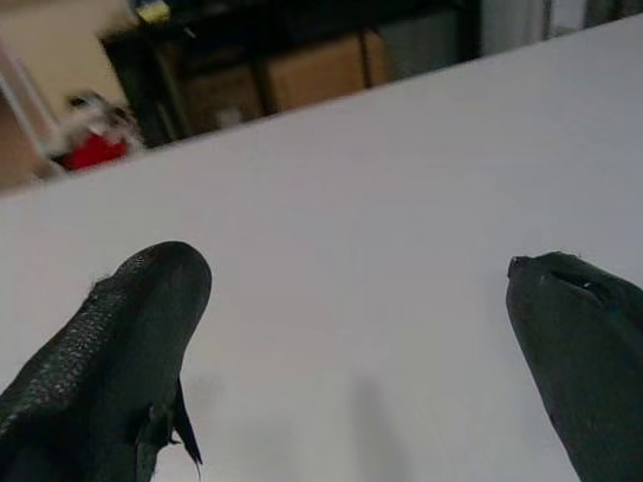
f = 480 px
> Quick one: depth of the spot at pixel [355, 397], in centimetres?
~22.4 centimetres
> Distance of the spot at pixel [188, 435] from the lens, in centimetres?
~10.5 centimetres
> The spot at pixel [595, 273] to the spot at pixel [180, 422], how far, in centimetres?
~7.8 centimetres
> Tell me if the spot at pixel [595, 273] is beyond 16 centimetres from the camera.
nope
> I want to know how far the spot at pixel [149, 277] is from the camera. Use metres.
~0.080 metres
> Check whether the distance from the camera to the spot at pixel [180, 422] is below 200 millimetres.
yep
